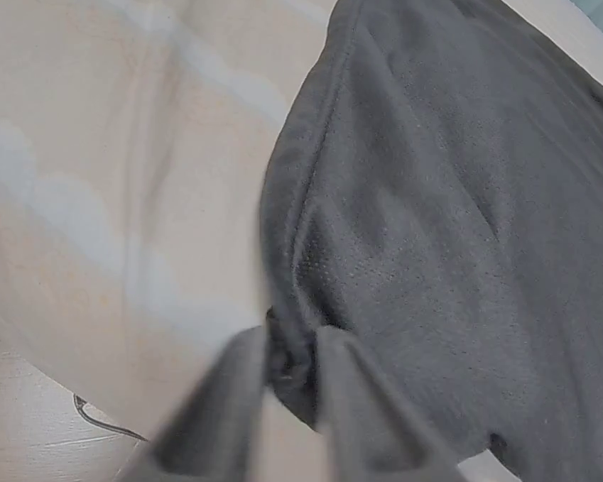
1. Is distance camera to pixel [104, 230] smaller than 70mm? True or false?
false
2. Tell me the distance between the camera and pixel [87, 88].
about 103mm
3. depth from camera for pixel [23, 378]
about 392mm
4. Give the 3D distance separating pixel [339, 142] and pixel [87, 88].
about 94mm
5. From the camera, how far is pixel [1, 94]?
about 90mm
6. distance camera pixel [50, 194]
about 93mm
7. what depth is pixel [165, 79] at
about 116mm
